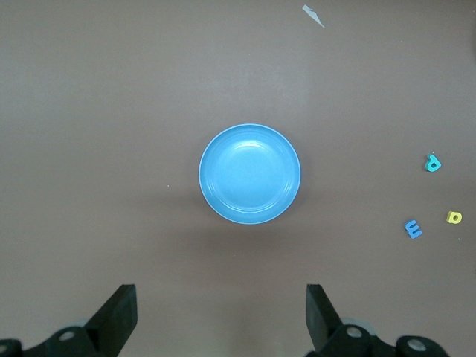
[INFO] Tool tip up/down in camera frame to the blue plate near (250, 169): up
[INFO] the blue plate L-R distance from jaws (centimeters): 2.9 to the right
[INFO] the blue plate depth estimate (centimeters): 57.4
